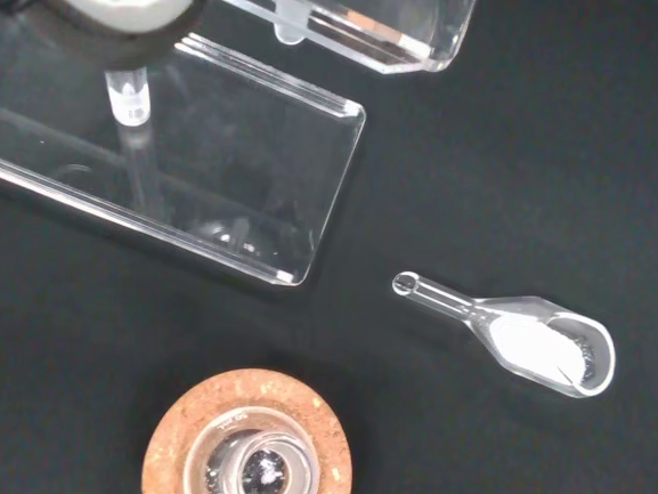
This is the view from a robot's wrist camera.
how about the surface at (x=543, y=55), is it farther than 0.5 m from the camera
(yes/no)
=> No
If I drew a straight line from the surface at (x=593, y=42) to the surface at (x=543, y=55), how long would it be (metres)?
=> Approximately 0.031 m
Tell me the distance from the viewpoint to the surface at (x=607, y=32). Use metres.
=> Approximately 0.381 m
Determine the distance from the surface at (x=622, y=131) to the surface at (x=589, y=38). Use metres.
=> Approximately 0.055 m
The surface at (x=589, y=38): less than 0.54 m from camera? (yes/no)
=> Yes
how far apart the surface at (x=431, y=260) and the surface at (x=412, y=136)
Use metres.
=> Approximately 0.063 m
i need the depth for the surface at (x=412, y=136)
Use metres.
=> Approximately 0.341 m
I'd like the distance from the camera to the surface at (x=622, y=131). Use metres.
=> Approximately 0.366 m
